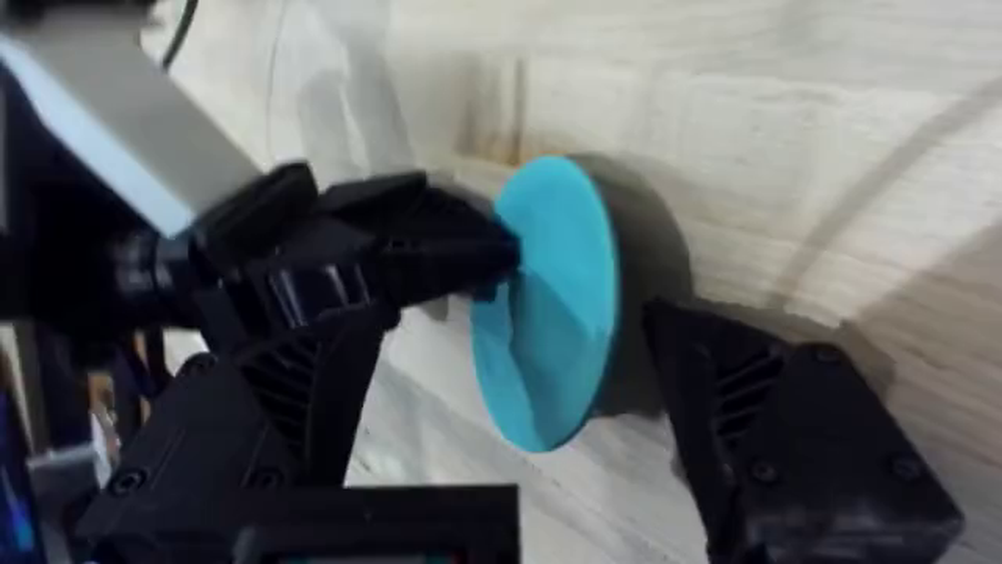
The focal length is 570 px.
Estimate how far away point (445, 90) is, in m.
0.286
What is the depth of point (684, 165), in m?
0.201
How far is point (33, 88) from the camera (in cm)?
21.8
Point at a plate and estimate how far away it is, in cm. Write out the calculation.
Location: (547, 306)
Edge pixels: (537, 452), (553, 158)
Span in the image = √((553 - 537)² + (452 - 158)²) = 294 px
True span ≈ 11.0 cm
Depth = focal length × true span / span in the image = 570 × 11.0 / 294 = 21.3 cm
